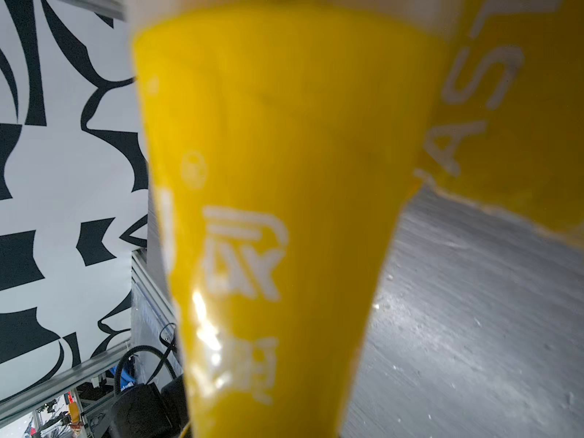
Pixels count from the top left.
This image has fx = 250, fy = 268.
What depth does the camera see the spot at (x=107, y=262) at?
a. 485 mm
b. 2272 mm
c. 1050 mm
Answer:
a. 485 mm
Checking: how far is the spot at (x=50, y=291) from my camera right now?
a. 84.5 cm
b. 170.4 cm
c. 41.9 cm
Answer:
c. 41.9 cm
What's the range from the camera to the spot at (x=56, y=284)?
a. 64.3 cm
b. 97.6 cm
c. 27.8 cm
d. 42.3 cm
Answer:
d. 42.3 cm
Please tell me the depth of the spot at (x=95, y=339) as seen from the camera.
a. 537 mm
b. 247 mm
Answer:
a. 537 mm
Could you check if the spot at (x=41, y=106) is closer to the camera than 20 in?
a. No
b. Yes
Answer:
b. Yes
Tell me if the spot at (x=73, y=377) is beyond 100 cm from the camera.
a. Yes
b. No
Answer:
b. No
